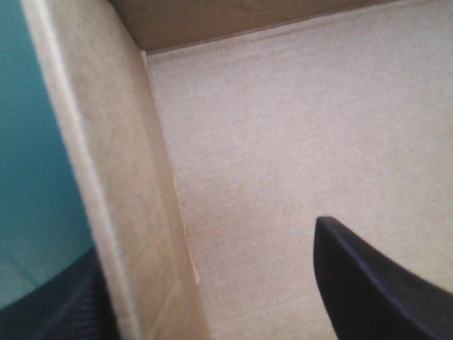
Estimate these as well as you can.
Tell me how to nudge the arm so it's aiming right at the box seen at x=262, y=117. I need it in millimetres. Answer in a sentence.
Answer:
The planar move that aligns the end effector with the box seen at x=262, y=117 is 21 mm to the right and 21 mm up.
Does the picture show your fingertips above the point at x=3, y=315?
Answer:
Yes.
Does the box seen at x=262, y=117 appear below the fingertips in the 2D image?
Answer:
No.
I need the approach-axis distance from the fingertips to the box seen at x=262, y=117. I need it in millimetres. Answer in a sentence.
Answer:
The remaining forward travel before the fingers are even with the box seen at x=262, y=117 is 90 mm.
